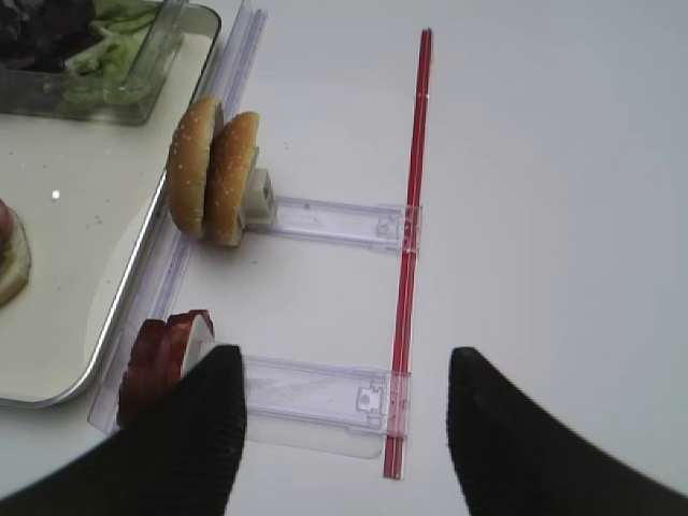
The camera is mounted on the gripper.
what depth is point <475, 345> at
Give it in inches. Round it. 14 inches from the camera.
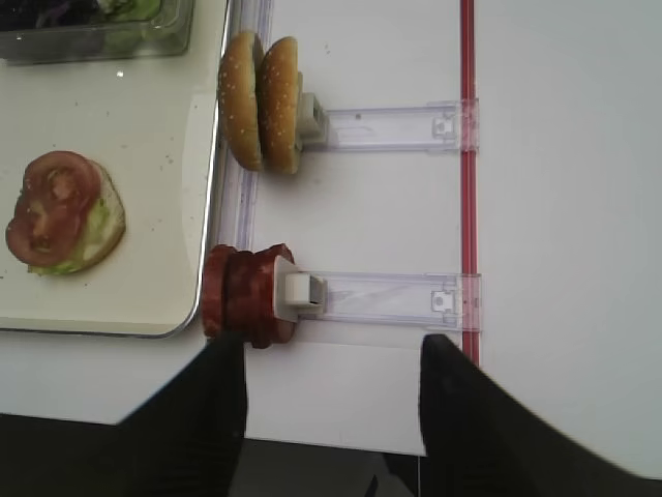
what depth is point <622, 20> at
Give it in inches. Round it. 14 inches from the camera.
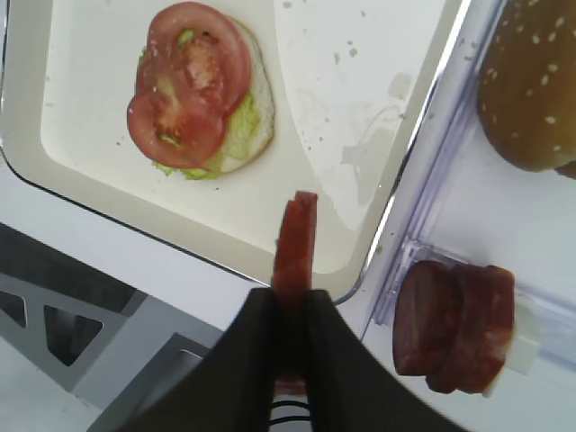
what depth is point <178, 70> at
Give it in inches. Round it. 9 inches from the camera.
